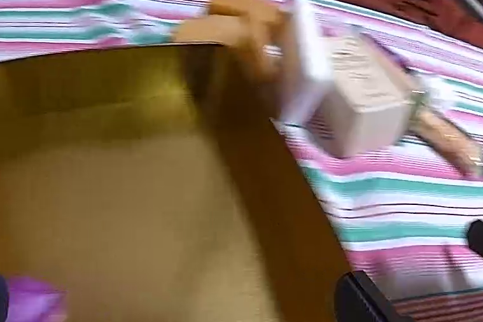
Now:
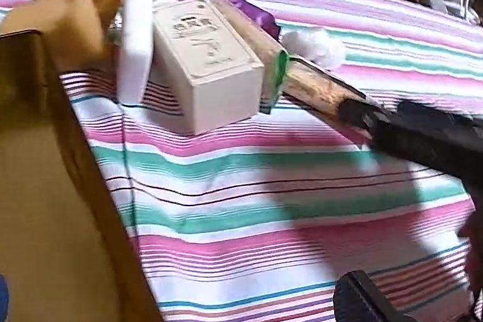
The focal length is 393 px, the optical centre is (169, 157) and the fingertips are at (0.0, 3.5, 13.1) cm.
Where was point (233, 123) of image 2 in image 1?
[374, 150]
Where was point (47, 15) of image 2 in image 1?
[223, 31]
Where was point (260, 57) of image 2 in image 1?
[409, 95]
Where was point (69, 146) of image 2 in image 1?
[241, 155]
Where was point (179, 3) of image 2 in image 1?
[326, 38]
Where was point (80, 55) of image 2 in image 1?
[254, 73]
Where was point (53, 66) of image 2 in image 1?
[241, 79]
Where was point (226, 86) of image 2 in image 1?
[381, 116]
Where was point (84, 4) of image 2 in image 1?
[258, 27]
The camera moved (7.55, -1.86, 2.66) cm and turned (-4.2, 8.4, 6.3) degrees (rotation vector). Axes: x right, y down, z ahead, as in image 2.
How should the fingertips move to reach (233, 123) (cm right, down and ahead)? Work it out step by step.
Match in image 1: (374, 150)
Lens distortion: too large to triangulate
Estimated depth ≈ 28.6 cm
Right of the camera = (x − centre x) × depth / focal length = (233 − 169) × 28.6 / 393 = 4.7 cm
Down from the camera = (y − centre y) × depth / focal length = (123 − 157) × 28.6 / 393 = -2.5 cm
From the fingertips = (right, down, depth) − fingertips = (4.7, -2.5, 28.6) − (0.0, 3.5, 13.1) = (4.7, -6.0, 15.5) cm
Between the fingers? no
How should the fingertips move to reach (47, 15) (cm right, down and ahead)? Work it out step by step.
Match in image 1: (223, 31)
Lens distortion: too large to triangulate
Estimated depth ≈ 25.5 cm
Right of the camera ≈ -8.6 cm
Down from the camera ≈ -10.1 cm
From the fingertips = (right, down, depth) − fingertips = (-8.6, -10.1, 25.5) − (0.0, 3.5, 13.1) = (-8.6, -13.6, 12.4) cm
Between the fingers? no
